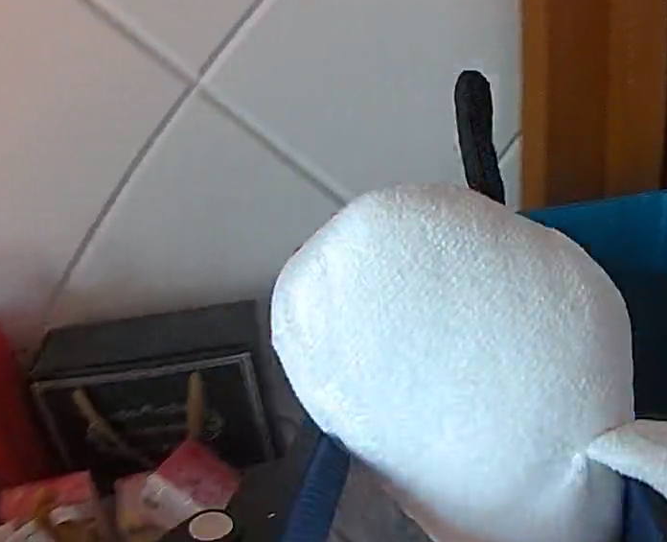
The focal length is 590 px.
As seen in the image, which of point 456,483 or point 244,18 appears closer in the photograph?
point 456,483

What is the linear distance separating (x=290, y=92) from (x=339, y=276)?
2.524 feet

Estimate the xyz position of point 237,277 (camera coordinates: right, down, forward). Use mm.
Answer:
(-148, 11, 893)

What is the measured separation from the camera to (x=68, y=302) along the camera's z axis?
0.824 metres

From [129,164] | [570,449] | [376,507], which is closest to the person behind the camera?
[570,449]

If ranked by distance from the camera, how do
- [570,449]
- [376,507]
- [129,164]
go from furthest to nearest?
[129,164] > [376,507] > [570,449]

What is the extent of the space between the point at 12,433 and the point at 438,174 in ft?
2.436

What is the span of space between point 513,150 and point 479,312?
36.26 inches

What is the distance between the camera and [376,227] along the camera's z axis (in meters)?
0.101

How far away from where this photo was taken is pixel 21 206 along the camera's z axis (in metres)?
0.759

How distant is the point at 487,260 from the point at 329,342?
30 mm

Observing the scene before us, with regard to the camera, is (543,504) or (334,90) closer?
(543,504)

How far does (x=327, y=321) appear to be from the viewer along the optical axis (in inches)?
3.90

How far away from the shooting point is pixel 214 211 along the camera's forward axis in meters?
0.849

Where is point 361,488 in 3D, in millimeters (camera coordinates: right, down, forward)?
(27, 266, 688)

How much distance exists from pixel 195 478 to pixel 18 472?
9.59 inches

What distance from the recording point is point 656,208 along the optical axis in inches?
25.35

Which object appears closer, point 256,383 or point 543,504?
point 543,504

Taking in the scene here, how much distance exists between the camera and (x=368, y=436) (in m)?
0.095

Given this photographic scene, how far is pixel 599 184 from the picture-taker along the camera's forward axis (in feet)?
2.918

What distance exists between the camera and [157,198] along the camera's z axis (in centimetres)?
81.8

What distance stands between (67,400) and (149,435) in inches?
4.45

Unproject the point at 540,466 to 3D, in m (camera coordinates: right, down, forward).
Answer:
(0.031, 0.031, 0.084)
